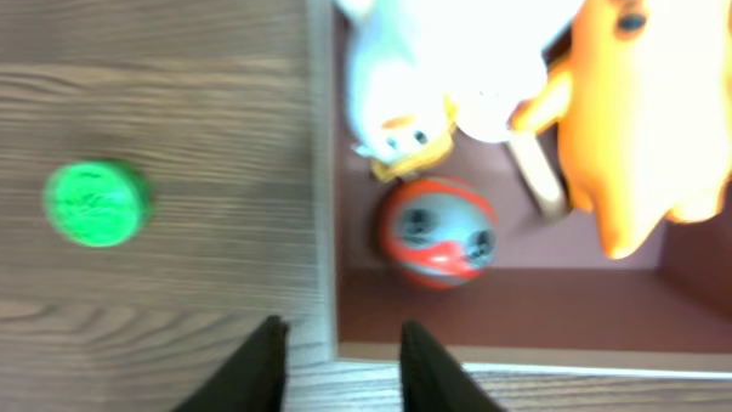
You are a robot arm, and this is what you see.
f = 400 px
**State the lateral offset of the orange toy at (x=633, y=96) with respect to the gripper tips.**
Probably 11.9 cm to the right.

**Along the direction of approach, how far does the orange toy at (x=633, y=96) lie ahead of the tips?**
9.1 cm more.

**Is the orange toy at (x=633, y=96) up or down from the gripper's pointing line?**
The gripper should go up.

